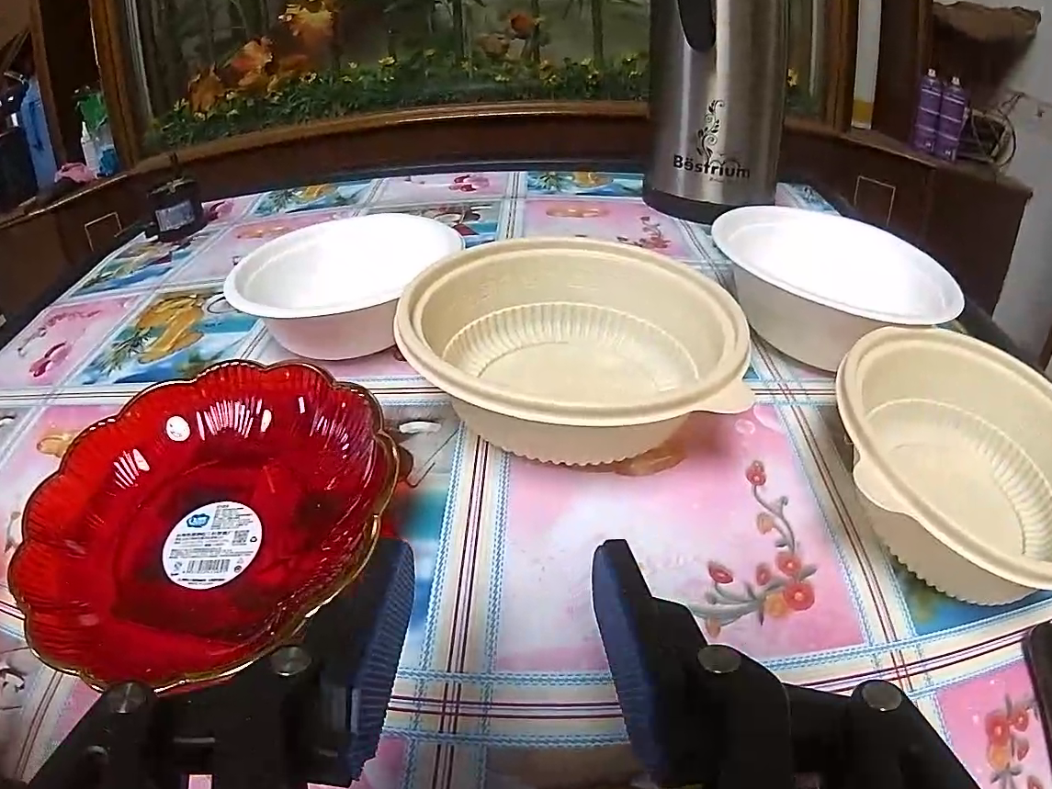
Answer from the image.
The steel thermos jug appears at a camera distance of 14.1 in.
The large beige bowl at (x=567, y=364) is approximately 5.2 in in width.
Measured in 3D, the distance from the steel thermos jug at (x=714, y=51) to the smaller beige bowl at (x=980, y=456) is 13.7 in.
